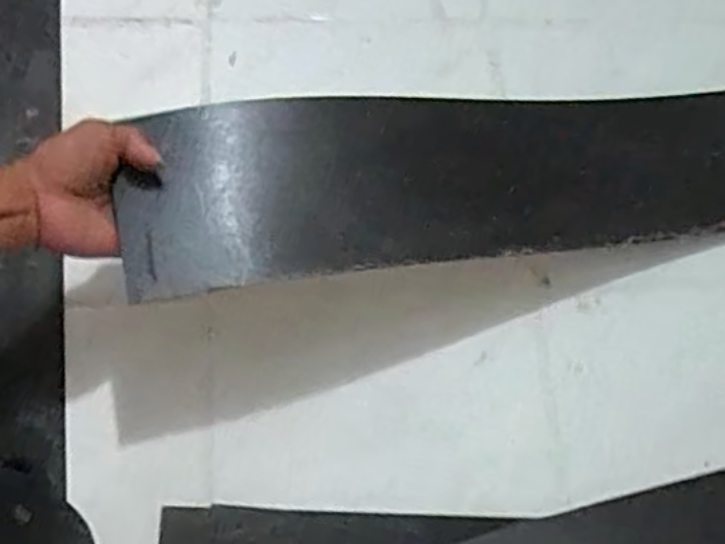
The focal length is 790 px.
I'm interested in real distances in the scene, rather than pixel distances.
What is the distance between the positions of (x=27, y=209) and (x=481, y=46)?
49.1cm

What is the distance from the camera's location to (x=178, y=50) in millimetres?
785

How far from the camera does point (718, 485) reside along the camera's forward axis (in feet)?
1.749

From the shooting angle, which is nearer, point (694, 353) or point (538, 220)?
point (538, 220)

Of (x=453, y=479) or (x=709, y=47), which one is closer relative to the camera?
(x=453, y=479)

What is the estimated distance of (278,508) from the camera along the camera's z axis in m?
0.652

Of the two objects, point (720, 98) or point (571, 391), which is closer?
point (571, 391)

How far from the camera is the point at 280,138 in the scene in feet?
2.040

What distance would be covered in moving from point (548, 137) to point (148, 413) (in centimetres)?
42.1

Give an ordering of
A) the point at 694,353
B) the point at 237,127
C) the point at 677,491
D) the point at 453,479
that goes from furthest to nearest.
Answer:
the point at 694,353 → the point at 453,479 → the point at 237,127 → the point at 677,491

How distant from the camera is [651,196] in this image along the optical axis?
72.6 cm

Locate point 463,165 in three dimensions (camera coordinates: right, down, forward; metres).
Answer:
(0.083, -0.090, 0.667)

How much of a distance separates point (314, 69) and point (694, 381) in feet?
1.532

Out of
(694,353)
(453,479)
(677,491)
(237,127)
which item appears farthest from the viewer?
(694,353)

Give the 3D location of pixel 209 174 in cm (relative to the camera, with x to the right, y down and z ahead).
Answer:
(-11.7, -7.4, 59.5)

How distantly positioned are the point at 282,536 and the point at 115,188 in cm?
30.3

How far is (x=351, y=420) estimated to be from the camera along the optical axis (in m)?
0.690

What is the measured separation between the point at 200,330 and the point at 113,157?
19.0 centimetres

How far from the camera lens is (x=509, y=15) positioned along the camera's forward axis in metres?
0.831

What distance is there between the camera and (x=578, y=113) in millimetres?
750

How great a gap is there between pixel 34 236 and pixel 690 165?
1.911 feet

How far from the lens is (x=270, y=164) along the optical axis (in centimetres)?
61.3

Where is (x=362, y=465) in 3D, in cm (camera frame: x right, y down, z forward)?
(-0.1, 16.1, 67.5)
